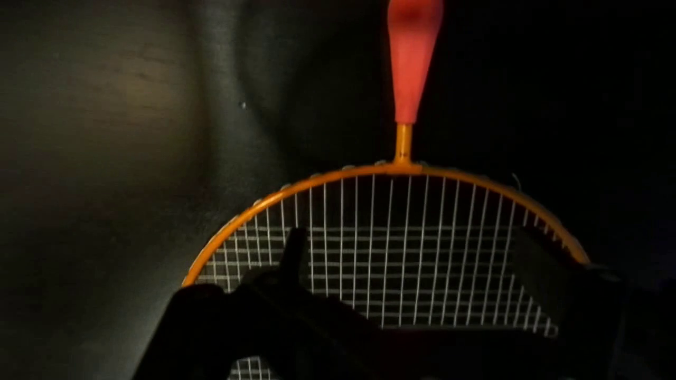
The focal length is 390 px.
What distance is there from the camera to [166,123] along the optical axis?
8.56 inches

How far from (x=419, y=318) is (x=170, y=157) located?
0.189 m

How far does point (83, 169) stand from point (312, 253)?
0.472ft

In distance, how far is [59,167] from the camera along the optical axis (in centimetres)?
22.5

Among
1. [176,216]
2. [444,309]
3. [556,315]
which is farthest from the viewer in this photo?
[444,309]

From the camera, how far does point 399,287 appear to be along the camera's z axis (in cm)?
25.5

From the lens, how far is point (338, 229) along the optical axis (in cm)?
24.1

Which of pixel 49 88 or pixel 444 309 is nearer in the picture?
pixel 49 88

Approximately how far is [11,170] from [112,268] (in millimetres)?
80

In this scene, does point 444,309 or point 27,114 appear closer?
point 27,114

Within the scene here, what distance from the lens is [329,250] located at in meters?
0.246

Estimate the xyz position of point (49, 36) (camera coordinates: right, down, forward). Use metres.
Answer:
(-0.151, -0.081, 0.201)

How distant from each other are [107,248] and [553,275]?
24.6 centimetres

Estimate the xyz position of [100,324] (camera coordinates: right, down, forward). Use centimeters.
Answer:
(-16.3, 9.0, 26.3)

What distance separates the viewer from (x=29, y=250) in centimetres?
24.3

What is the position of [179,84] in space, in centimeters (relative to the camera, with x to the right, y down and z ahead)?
(-8.7, -5.9, 21.0)

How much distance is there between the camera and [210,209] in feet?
0.773

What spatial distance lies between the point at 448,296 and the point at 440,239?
0.044m

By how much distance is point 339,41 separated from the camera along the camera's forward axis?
0.204 metres

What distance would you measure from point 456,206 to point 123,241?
20.7 centimetres

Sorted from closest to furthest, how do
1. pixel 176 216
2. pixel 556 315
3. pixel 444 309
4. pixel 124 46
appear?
pixel 556 315 < pixel 124 46 < pixel 176 216 < pixel 444 309

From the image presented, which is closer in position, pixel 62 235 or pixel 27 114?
pixel 27 114

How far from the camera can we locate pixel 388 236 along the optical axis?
0.242 m
